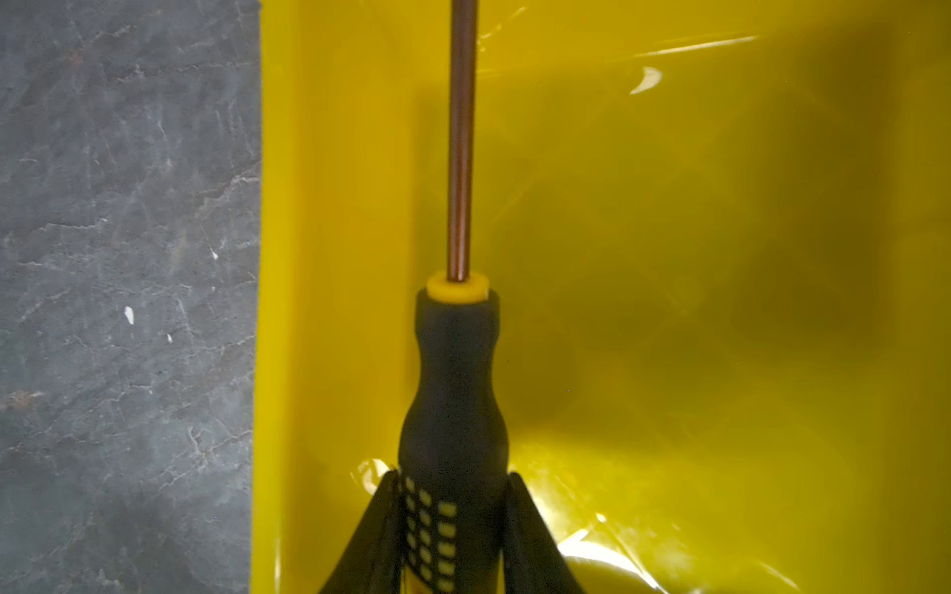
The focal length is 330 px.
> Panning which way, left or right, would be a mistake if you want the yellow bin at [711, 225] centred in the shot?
Left.
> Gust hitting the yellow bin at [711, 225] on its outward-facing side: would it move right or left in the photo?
Left.
